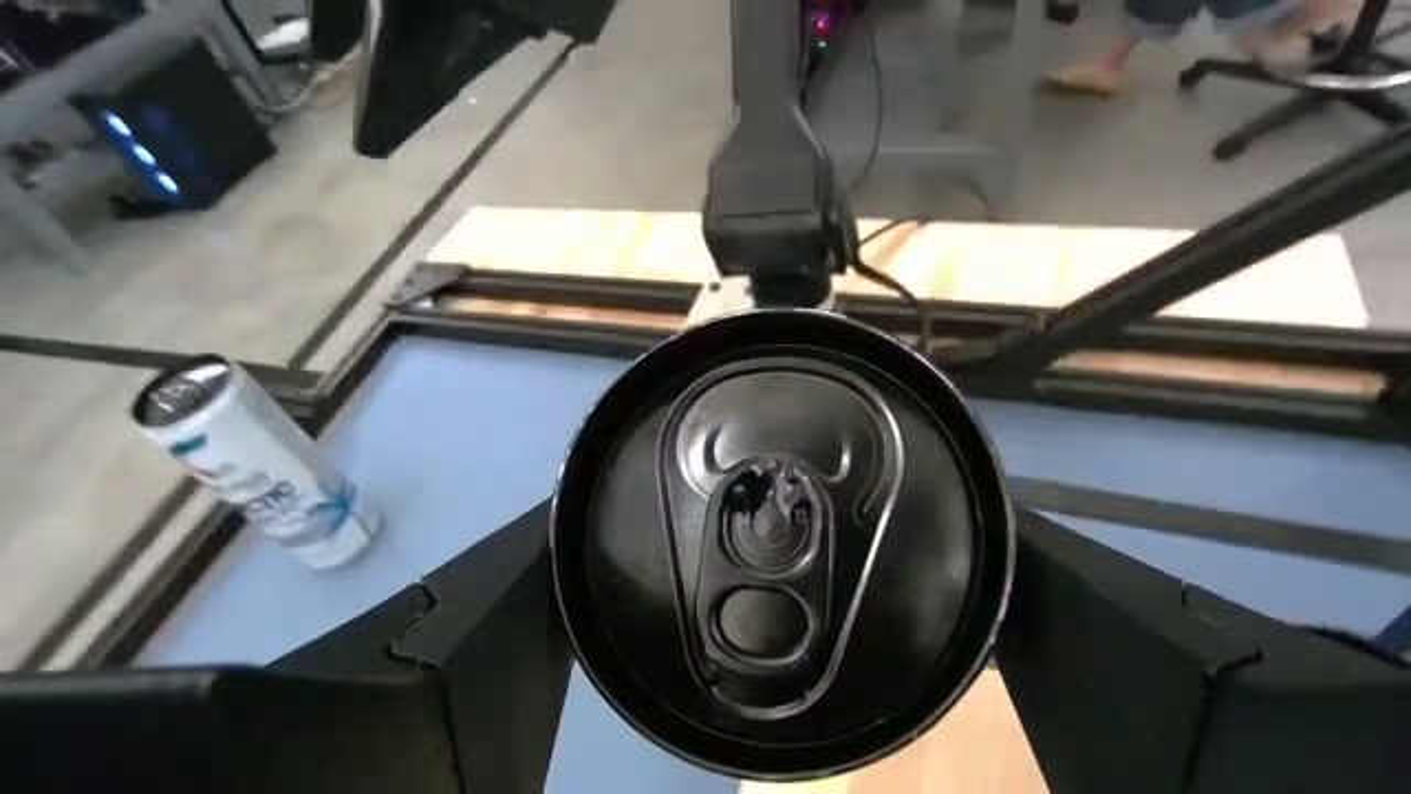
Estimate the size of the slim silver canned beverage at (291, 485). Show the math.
True span ≈ 15.9 cm
Edge pixels: (163, 375), (364, 548)
Apparent span = √((364 − 163)² + (548 − 375)²) = 265 px
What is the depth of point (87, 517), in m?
1.784
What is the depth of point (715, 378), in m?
0.090
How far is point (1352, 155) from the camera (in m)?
0.313
